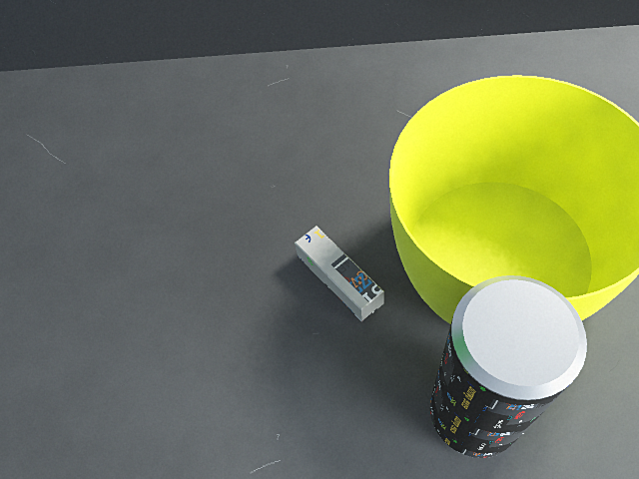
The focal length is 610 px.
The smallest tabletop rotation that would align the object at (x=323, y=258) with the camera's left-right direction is 50 degrees.
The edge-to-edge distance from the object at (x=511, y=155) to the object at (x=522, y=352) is 0.006 m.
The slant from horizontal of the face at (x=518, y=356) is 0 degrees.
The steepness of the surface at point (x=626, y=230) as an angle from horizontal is 81 degrees.
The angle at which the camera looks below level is 60 degrees.
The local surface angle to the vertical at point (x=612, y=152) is 4 degrees.
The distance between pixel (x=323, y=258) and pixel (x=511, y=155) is 0.148 m.
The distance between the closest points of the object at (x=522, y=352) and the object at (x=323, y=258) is 0.060 m.
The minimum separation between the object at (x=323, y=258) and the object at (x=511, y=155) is 0.018 m.
